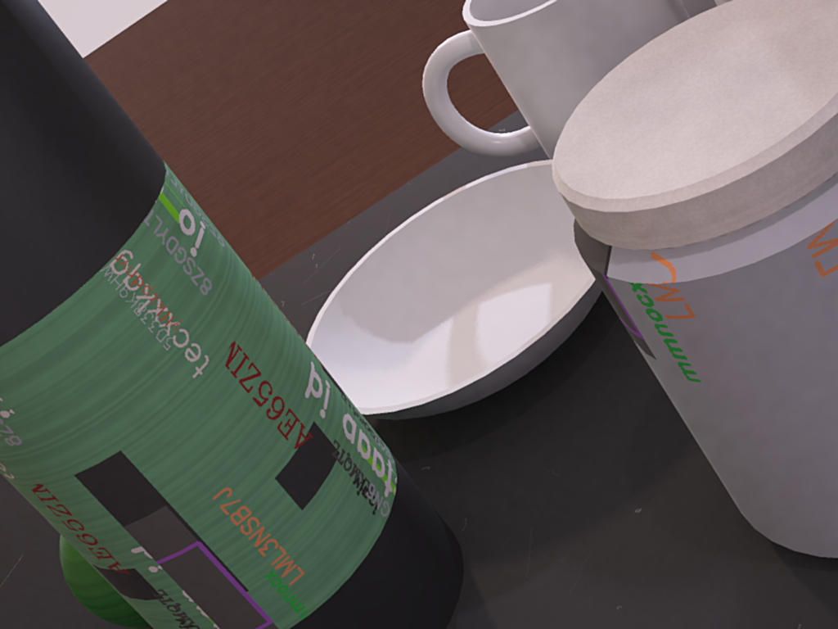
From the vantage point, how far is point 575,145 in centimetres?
33.0

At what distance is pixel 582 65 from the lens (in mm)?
518

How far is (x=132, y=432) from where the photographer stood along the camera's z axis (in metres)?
0.350

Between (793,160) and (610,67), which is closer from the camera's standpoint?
(793,160)

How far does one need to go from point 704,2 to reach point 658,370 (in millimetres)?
302

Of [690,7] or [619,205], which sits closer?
[619,205]

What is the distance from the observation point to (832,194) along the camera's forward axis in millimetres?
289

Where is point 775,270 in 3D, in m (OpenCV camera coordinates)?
(0.075, -0.009, 0.293)

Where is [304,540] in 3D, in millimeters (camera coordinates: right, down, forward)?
(-31, 62, 379)

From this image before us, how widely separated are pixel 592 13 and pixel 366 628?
24.2cm

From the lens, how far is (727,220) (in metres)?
0.291

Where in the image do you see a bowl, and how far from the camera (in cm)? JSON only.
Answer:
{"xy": [457, 299], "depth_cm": 55.0}

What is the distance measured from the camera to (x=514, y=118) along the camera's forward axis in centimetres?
65.9

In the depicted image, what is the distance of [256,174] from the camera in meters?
3.096

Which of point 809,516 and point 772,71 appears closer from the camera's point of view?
point 772,71

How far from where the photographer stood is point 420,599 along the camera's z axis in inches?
16.02

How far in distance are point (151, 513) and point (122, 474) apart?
0.047 feet

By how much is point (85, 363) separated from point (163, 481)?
39mm
